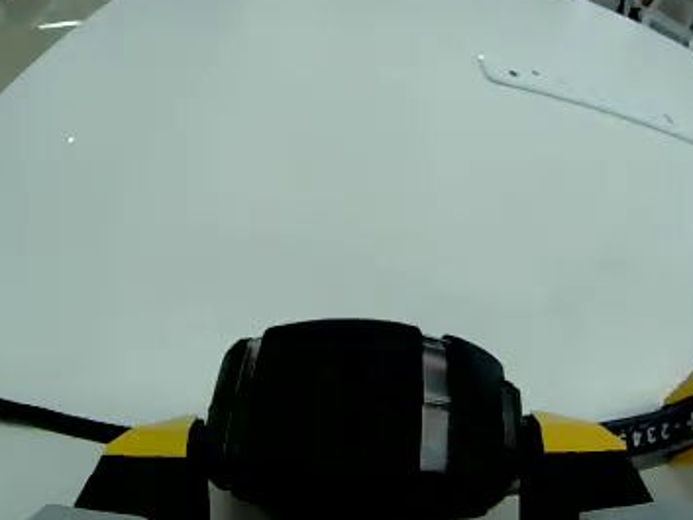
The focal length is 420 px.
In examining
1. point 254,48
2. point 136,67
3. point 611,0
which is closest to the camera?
point 136,67

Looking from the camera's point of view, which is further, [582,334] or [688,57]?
[688,57]

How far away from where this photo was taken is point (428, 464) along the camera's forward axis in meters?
0.070

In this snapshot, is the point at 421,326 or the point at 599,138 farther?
the point at 599,138

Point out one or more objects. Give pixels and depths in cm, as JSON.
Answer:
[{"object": "black tape measure", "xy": [364, 399], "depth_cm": 7.5}, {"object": "white desk", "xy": [291, 114], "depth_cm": 26.8}]

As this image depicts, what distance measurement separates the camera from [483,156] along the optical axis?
0.268 metres

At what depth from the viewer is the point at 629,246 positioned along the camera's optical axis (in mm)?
234

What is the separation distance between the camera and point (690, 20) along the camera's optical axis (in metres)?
1.896

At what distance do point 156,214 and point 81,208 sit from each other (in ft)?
0.161

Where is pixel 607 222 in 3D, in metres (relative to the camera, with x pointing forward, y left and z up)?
(0.245, -0.179, 0.022)

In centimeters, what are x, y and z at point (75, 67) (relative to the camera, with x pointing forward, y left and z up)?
(28.6, 24.9, 16.3)

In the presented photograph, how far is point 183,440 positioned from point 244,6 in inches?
17.30

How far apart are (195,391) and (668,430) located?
216 millimetres

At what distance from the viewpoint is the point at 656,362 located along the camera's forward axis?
18.2 cm

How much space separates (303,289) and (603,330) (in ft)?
0.527

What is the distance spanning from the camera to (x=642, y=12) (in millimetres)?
2051

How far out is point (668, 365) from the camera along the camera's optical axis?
181mm

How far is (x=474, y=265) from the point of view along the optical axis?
21.0 cm
